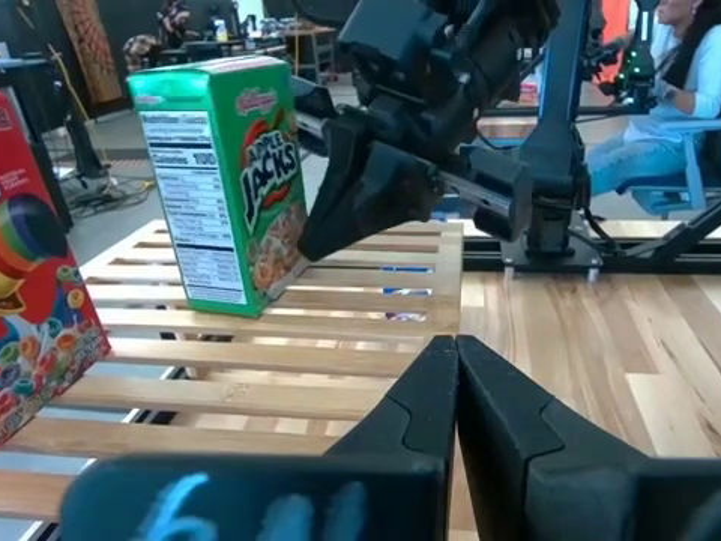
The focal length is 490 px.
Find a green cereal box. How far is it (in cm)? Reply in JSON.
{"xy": [217, 104], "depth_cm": 21.3}
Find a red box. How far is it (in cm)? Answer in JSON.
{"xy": [18, 338], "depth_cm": 19.0}
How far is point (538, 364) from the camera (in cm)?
48.3
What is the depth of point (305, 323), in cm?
25.4
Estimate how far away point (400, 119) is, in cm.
28.2
